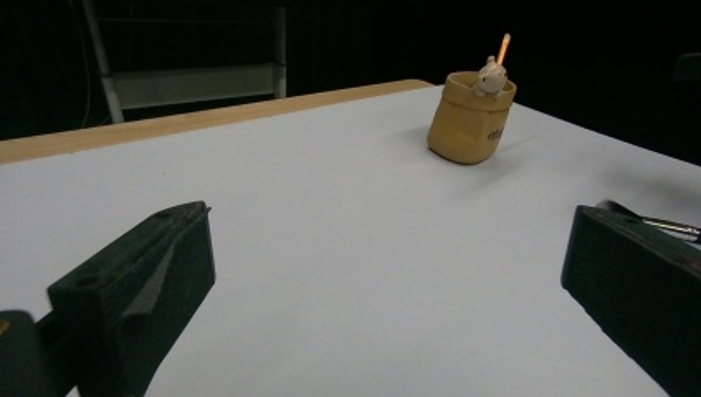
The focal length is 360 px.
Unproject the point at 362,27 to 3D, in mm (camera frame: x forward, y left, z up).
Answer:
(2185, -71, 1051)

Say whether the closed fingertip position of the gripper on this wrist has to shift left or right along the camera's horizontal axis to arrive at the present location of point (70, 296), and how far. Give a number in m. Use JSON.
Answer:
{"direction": "left", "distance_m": 0.050}

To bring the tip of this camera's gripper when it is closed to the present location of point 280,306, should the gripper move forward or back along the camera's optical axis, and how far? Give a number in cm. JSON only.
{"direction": "forward", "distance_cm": 9.3}

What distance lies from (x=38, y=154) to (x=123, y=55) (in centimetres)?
131.6

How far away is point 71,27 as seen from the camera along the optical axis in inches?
49.83

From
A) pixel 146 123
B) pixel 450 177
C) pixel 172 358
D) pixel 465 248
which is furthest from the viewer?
pixel 146 123

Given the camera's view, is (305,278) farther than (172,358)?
Yes

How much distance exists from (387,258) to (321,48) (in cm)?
205.5

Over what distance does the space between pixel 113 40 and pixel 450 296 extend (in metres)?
1.624

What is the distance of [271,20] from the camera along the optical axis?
166.2 cm

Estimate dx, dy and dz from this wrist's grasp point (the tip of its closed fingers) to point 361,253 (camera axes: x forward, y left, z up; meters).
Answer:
(0.138, 0.003, -0.031)

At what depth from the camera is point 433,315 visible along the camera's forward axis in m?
0.214

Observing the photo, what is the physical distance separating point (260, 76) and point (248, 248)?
1.685 m

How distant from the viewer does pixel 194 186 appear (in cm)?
29.8

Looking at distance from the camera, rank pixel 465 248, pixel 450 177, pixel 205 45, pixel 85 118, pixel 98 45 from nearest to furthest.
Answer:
1. pixel 465 248
2. pixel 450 177
3. pixel 98 45
4. pixel 85 118
5. pixel 205 45

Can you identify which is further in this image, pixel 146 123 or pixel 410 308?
pixel 146 123

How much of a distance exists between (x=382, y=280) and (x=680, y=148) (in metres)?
0.760

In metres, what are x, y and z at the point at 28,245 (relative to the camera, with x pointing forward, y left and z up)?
(0.223, 0.202, -0.029)

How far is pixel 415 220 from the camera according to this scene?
0.960 feet

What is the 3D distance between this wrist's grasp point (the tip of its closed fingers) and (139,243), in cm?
6.8

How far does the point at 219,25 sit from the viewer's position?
5.098 ft

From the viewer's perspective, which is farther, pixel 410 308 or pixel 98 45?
pixel 98 45

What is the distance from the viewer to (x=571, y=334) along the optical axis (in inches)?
8.36

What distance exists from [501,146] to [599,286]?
15.45 inches

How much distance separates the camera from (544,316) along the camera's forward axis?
0.729ft

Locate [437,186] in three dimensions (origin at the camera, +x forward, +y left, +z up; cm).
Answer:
(34.2, -8.2, 1.3)

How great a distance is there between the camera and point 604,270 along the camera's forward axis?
0.077 m
